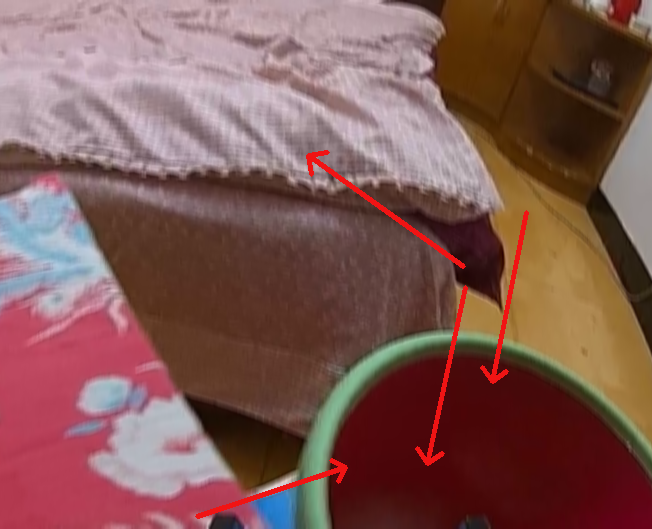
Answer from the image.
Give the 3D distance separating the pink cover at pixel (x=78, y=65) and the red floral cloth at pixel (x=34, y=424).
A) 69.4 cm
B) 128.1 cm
A
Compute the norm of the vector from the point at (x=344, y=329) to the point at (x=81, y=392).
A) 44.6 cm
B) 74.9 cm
A
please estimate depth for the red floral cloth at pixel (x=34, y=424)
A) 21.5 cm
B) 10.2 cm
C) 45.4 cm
A
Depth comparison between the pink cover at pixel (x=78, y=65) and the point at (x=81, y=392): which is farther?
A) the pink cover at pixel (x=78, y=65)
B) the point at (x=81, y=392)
A
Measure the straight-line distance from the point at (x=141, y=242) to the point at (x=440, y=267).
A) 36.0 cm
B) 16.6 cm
A
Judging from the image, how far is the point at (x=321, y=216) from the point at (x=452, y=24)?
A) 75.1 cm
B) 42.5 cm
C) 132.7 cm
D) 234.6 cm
D
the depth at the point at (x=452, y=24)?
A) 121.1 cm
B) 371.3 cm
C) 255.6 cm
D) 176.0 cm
C
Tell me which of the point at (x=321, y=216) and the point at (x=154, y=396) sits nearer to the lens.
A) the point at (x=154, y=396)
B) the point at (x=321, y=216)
A
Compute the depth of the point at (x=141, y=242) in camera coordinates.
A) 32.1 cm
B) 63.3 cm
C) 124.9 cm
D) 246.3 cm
B
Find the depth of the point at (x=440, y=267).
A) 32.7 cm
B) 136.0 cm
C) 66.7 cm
C
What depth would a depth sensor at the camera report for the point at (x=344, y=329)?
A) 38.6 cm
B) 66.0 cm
B
